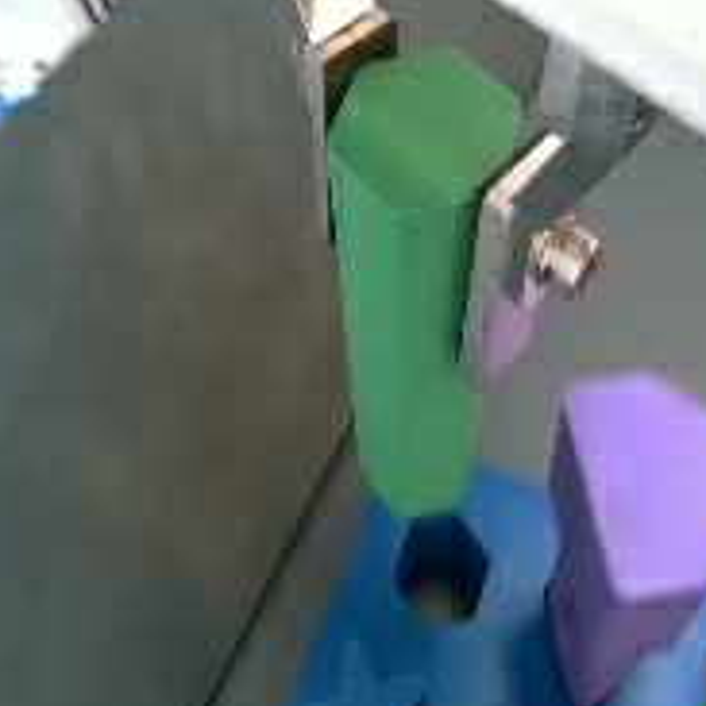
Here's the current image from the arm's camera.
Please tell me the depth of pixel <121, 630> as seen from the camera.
Close to 0.277 meters.
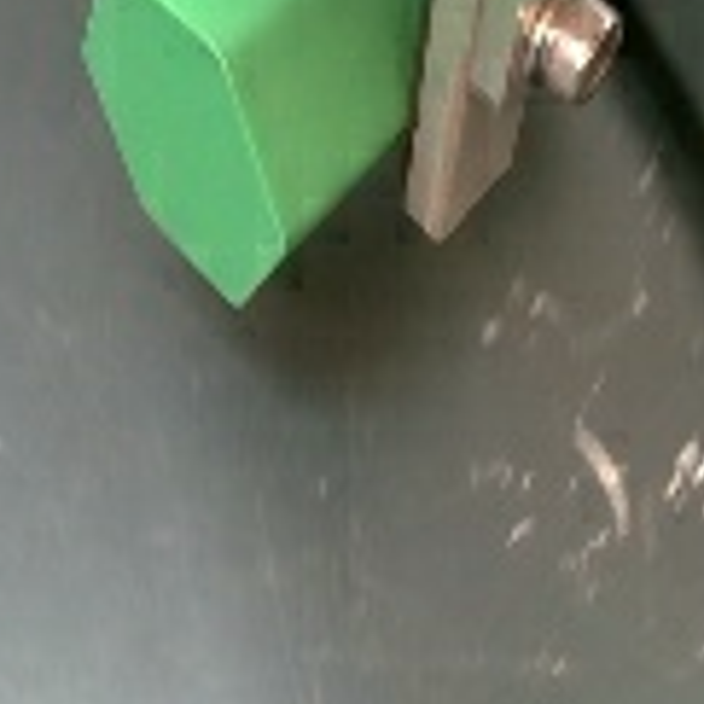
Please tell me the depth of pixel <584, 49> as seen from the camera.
Close to 0.113 meters.
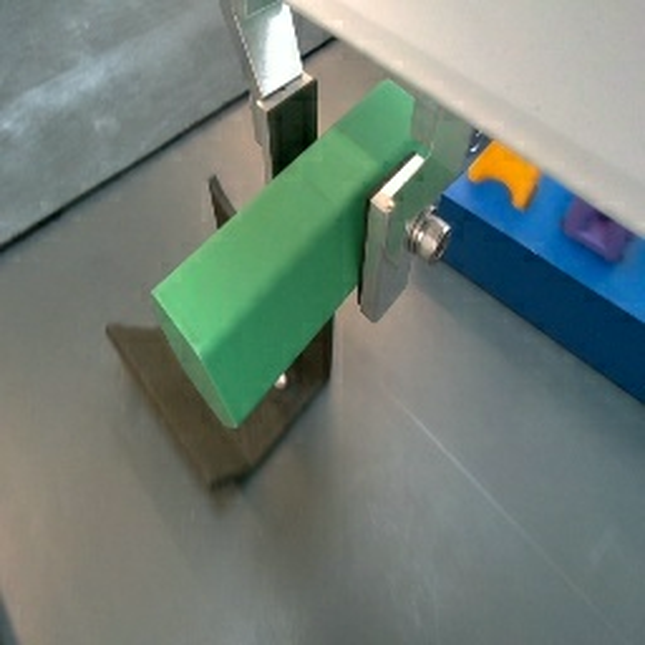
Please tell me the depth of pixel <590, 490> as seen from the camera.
Close to 0.258 meters.
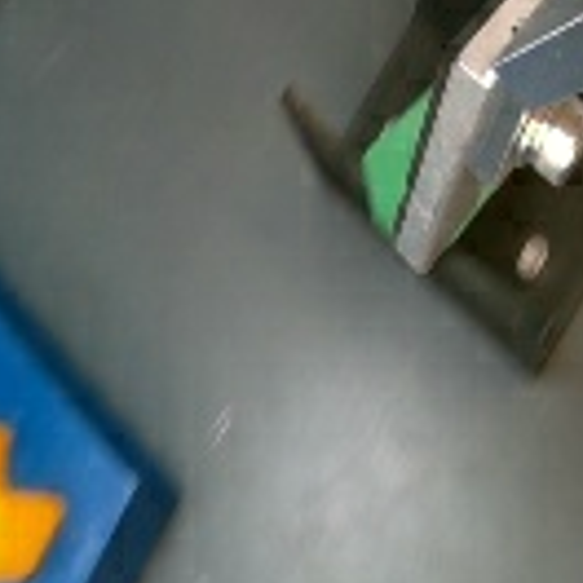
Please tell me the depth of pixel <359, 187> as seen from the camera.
Close to 0.286 meters.
